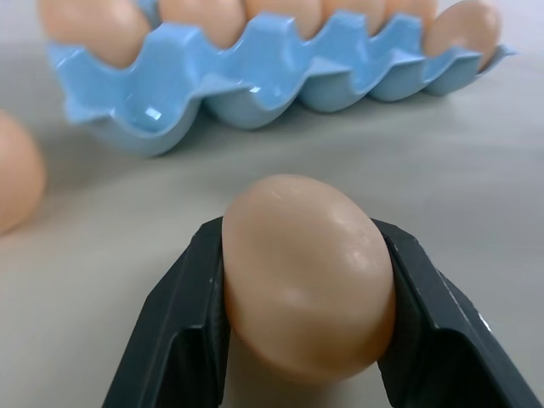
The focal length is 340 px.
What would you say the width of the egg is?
about 3.4 cm

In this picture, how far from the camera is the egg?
about 6.6 cm

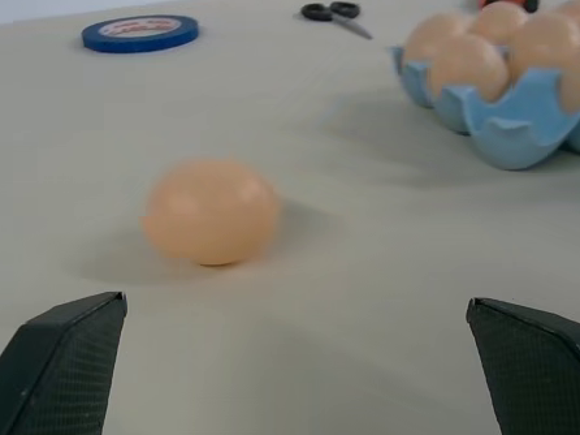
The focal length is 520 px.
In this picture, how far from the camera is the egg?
about 19.1 cm

